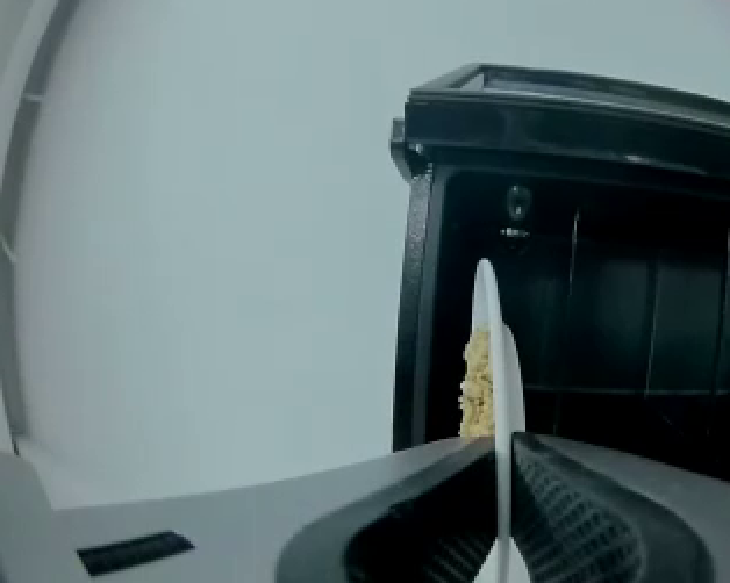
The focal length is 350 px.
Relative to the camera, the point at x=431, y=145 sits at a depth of 29.0cm.
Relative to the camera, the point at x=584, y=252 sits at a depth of 49.1cm.
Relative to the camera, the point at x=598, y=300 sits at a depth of 48.8cm.
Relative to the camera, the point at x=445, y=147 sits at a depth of 28.9cm.
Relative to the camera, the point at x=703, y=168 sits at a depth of 20.5cm.
